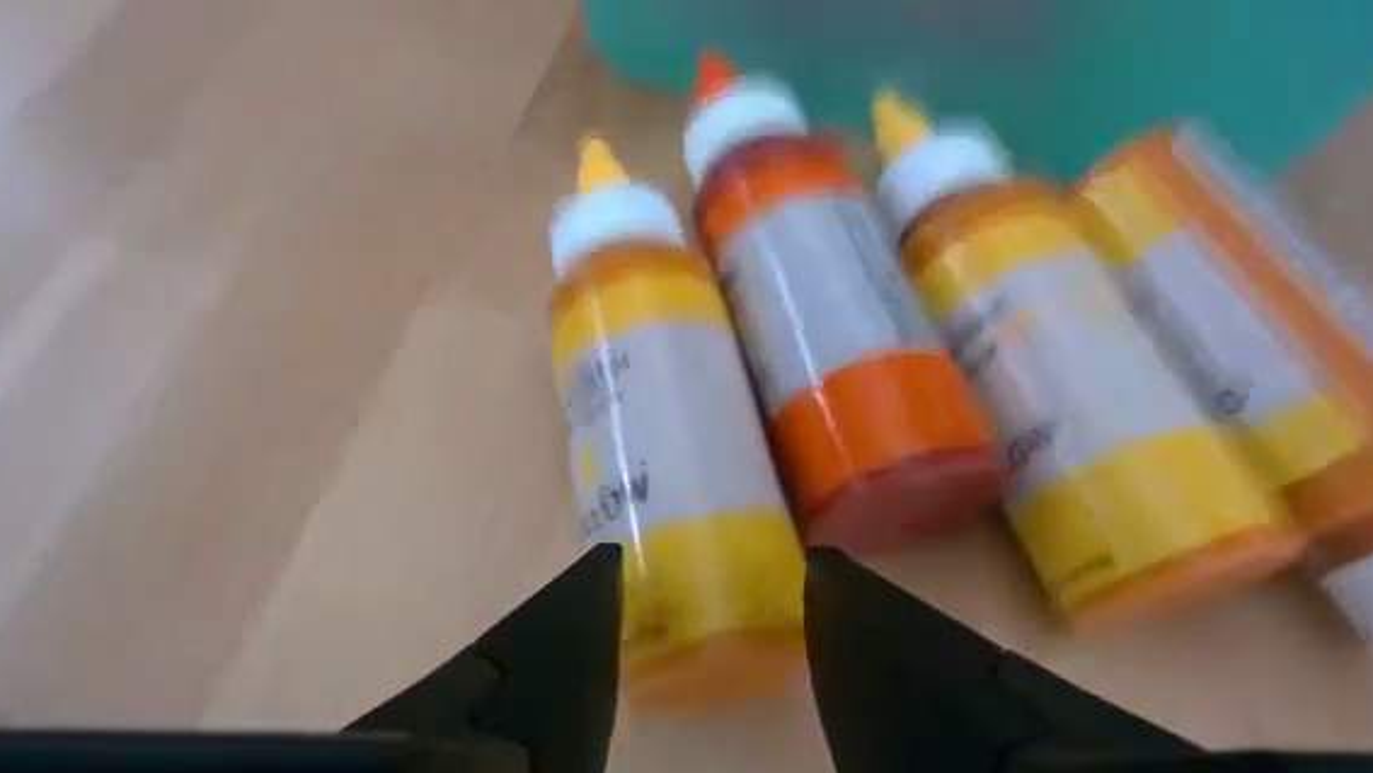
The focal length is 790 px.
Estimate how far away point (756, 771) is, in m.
0.136
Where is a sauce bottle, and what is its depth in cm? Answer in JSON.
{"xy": [880, 425], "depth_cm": 12.7}
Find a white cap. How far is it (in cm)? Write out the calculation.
Position in the image: (756, 110)
Edge pixels: (682, 149), (793, 95)
Size in pixels = sqrt((793 - 682)^2 + (149 - 95)^2) = 123 px
True size: about 2.7 cm
Distance = focal length * true size / size in pixels = 790 * 2.7 / 123 = 17.3 cm
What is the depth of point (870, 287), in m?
0.141
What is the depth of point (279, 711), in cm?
14.4
